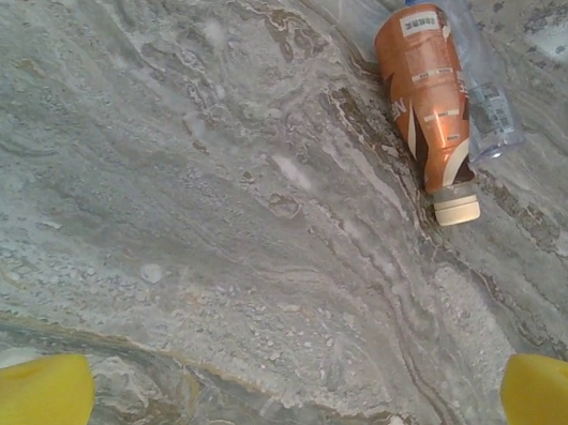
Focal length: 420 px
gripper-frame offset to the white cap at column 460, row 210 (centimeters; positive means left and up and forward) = [-12.3, -5.6, 21.9]
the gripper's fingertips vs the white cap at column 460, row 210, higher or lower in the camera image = lower
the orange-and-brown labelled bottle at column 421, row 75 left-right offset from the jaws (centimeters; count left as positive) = -9.1
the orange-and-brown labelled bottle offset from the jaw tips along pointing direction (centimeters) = 25.3
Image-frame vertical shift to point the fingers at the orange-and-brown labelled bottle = up
